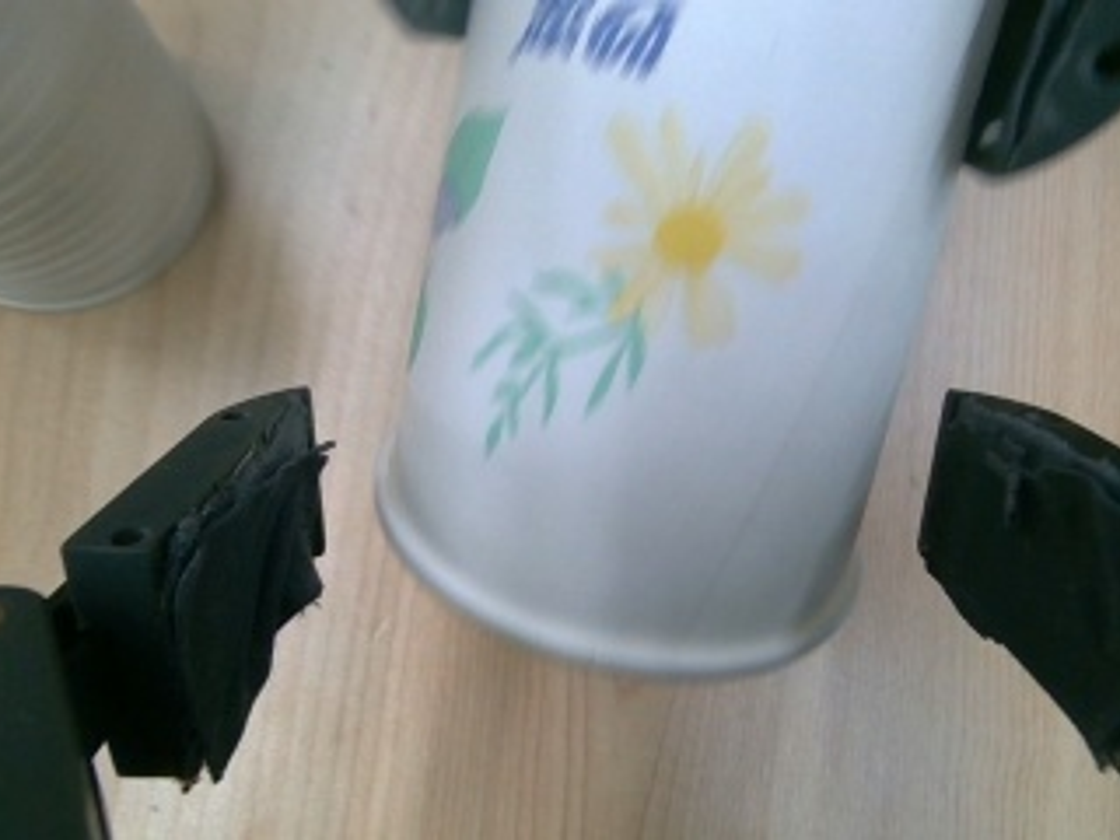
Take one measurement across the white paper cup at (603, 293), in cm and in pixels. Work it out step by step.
Physical span ≈ 5.0 cm
Edges: (436, 259), (905, 356)
Apparent span = √((905 - 436)² + (356 - 259)²) = 479 px
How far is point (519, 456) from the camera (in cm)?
7.7
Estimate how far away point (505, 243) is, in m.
0.07
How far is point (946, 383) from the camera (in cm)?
18.8
